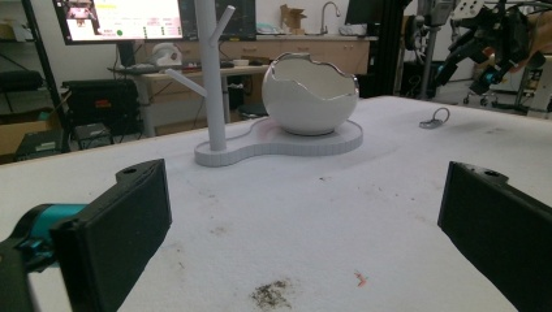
<question>Which is closest to the camera between point (431, 117) and point (211, 198)?</question>
<answer>I'd say point (211, 198).</answer>
<question>depth of point (384, 212)</question>
<answer>I'd estimate 0.243 m.</answer>
<question>Which sits further from the lens, point (287, 235) or point (431, 128)?</question>
<answer>Farther: point (431, 128)</answer>
<question>How far does point (313, 83) lie from the point of view of this shot?</question>
<answer>0.446 m or so.</answer>
